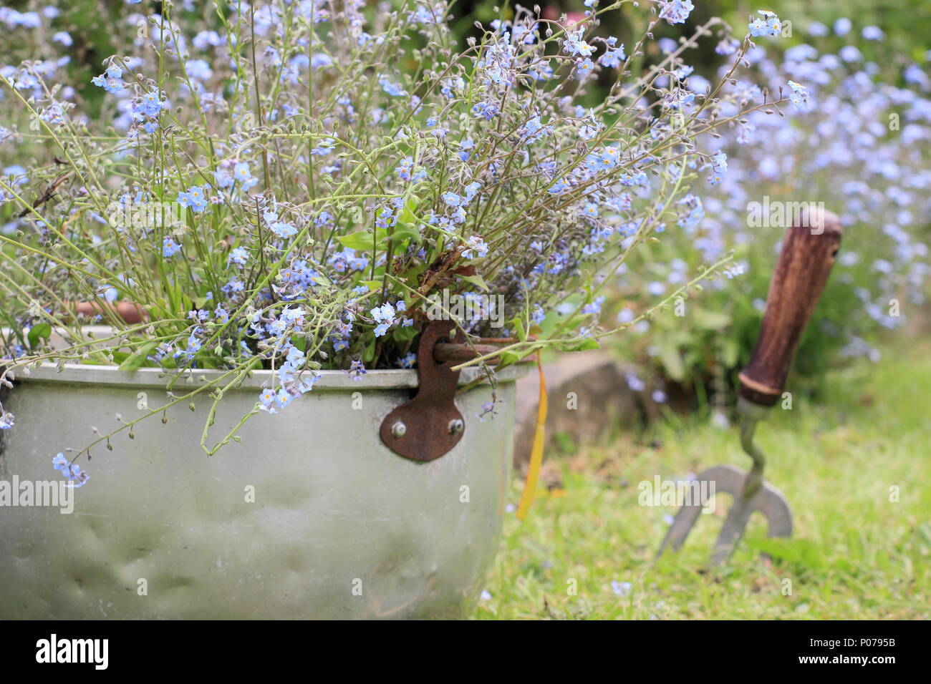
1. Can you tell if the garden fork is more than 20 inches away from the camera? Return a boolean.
True
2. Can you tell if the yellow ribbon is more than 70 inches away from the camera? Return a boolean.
False
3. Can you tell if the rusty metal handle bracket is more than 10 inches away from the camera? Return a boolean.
True
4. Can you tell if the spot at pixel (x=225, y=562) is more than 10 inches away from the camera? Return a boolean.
True
